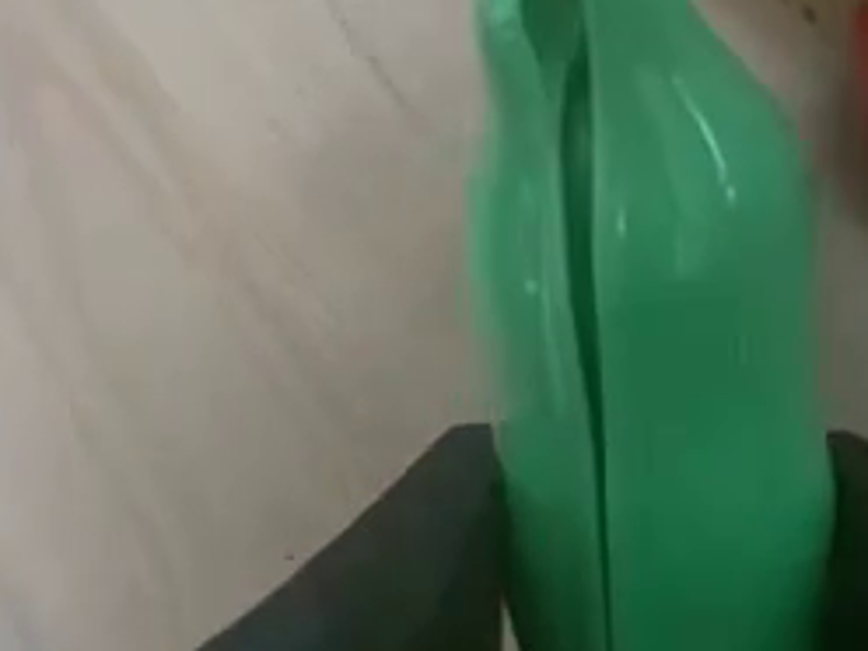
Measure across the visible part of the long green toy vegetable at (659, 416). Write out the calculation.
True size ≈ 2.6 cm
Opposite edges: (495, 426), (813, 408)
Size in the image = √((813 − 495)² + (426 − 408)²) = 319 px
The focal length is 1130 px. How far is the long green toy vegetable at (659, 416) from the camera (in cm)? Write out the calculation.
Distance from the camera = focal length × true size / size in the image = 1130 × 2.6 / 319 = 9.2 cm
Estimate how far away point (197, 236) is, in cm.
12.0
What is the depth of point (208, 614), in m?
0.121
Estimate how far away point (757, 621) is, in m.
0.088
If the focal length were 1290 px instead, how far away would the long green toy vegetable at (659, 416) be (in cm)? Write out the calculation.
Distance from the camera = focal length × true size / size in the image = 1290 × 2.6 / 319 = 10.5 cm
